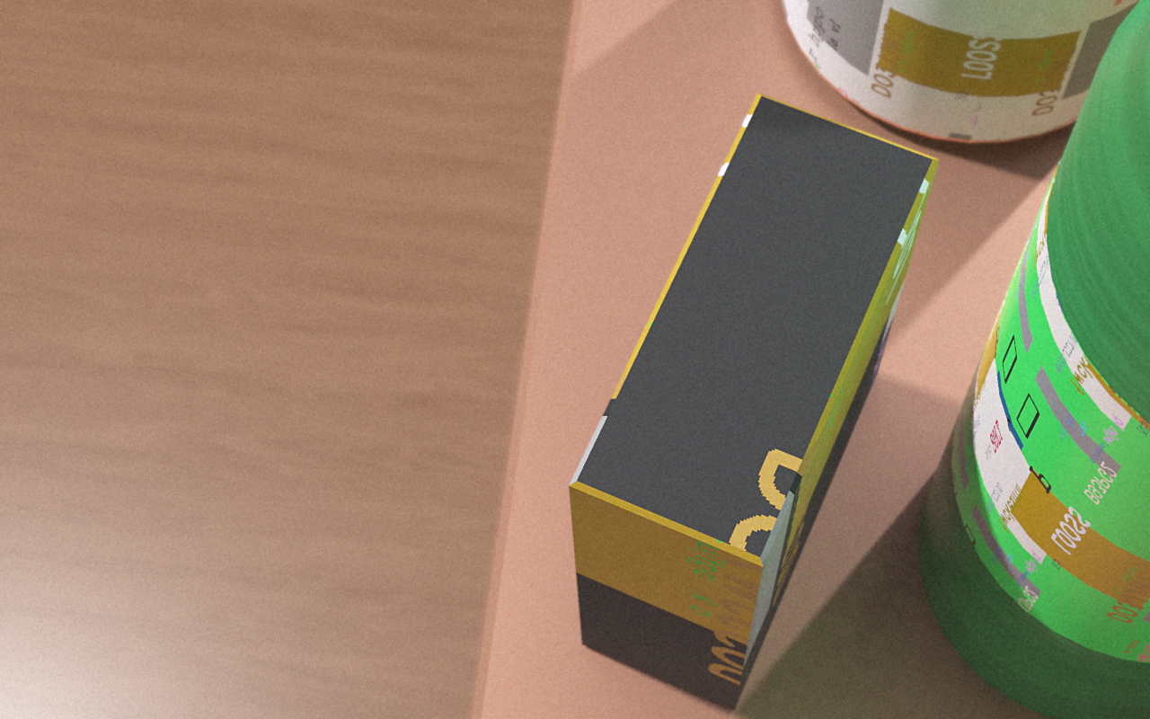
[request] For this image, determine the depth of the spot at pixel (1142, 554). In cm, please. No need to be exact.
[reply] 25
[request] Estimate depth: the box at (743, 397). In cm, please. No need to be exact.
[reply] 27
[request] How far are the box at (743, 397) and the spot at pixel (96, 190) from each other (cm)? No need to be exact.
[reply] 100
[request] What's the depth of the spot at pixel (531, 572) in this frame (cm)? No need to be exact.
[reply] 34
